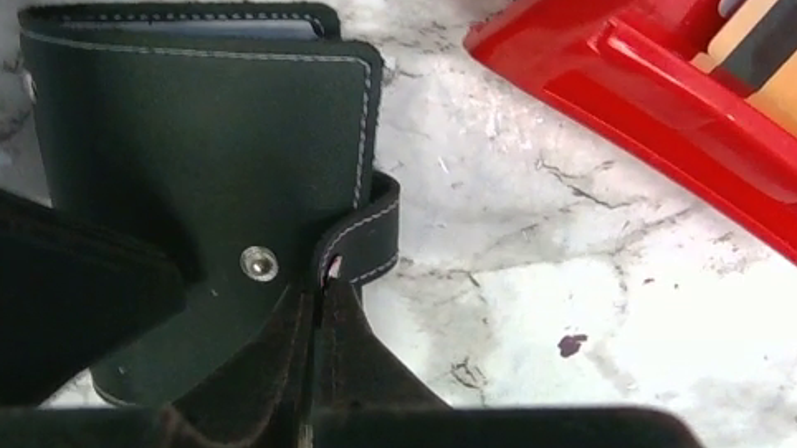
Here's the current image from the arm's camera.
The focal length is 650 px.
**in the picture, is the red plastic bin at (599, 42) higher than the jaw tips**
yep

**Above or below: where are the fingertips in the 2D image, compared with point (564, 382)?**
above

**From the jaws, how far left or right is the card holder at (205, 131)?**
left: 25 millimeters

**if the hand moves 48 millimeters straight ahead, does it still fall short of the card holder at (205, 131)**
nope

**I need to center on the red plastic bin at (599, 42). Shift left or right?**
right

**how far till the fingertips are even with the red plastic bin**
12 millimeters

